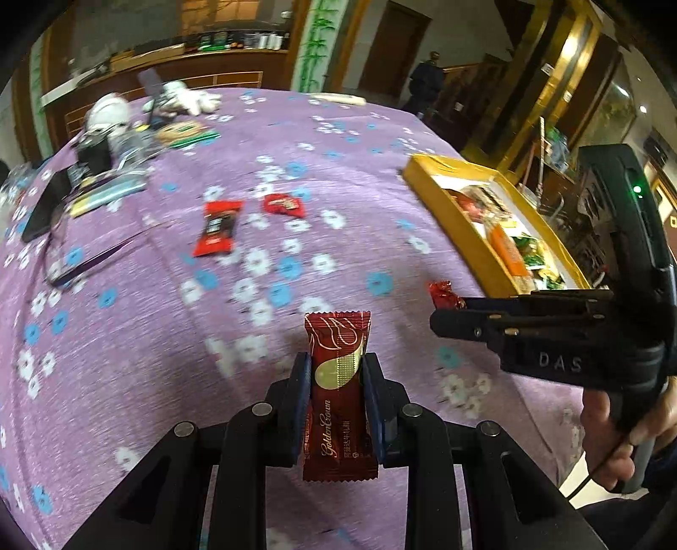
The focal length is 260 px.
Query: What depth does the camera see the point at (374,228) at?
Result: about 26.7 cm
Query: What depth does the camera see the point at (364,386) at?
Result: about 10.3 cm
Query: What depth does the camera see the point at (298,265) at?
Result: about 21.5 cm
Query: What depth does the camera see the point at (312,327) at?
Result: about 12.7 cm
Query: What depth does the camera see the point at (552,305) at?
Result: about 13.0 cm
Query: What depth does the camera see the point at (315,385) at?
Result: about 10.8 cm
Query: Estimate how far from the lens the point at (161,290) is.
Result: about 17.0 cm
